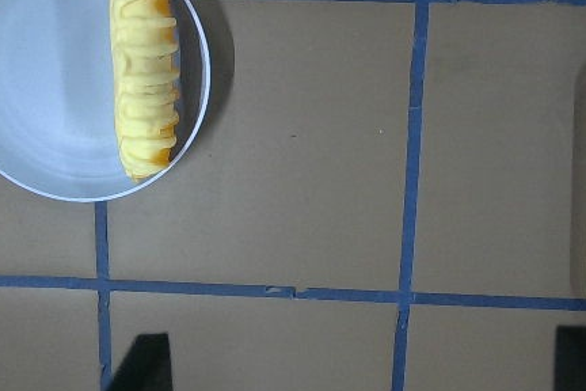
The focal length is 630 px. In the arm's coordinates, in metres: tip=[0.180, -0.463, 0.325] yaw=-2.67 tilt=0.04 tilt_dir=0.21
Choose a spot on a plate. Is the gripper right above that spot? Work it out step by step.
Plate: at (27, 71)
Going straight down, the gripper lands at: (346, 147)
Gap right in the picture ≈ -0.245 m
Gap up in the picture ≈ 0.065 m
Picture right, in the arm's axes = (cos(yaw), sin(yaw)) = (cos(-2.67), sin(-2.67)) = (-0.891, -0.454)
Picture up, in the arm's axes = (-sin(yaw), cos(yaw)) = (0.454, -0.891)
Move = gap right × picture right + gap up × picture up = -0.245 × (-0.891, -0.454) + 0.065 × (0.454, -0.891) = (0.248, 0.053) m
Target = tip + move = (0.180, -0.463) + (0.248, 0.053) = (0.428, -0.410) m
Distance to move = √(0.248² + 0.053²) = 0.254 m
Lined up (within 0.02 m)? 0.254 ≥ 0.02, so no
